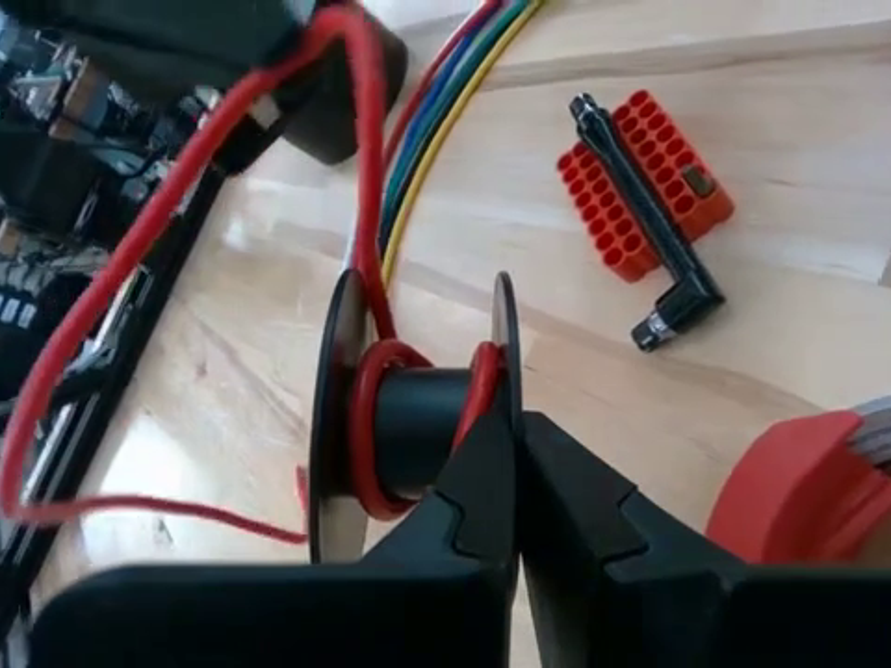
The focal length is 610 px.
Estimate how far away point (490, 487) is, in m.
0.07
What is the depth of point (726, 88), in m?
0.22
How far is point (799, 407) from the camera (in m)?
0.17
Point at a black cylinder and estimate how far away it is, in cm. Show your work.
Location: (420, 392)
Edge pixels: (402, 496), (427, 370)
Span in pixels = sqrt((427 - 402)**2 + (496 - 370)**2) = 128 px
Actual span ~ 2.6 cm
Depth = focal length * actual span / span in pixels = 610 * 2.6 / 128 = 12.4 cm
